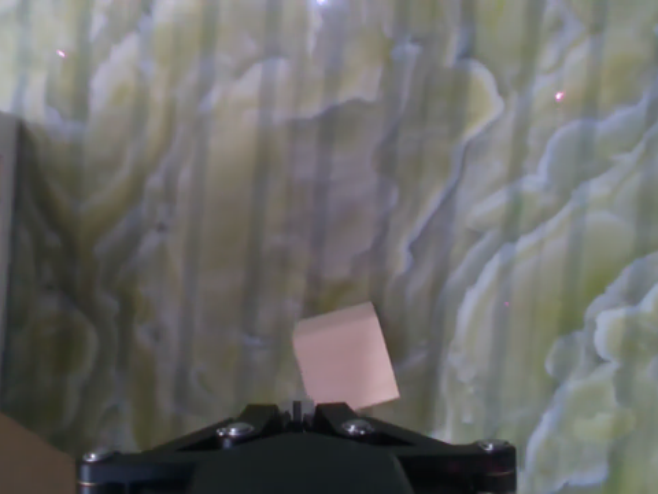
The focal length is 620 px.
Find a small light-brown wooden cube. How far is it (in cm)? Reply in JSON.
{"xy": [340, 349], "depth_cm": 34.4}
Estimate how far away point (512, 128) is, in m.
0.384
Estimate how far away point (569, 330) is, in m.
0.388
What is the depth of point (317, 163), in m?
0.392
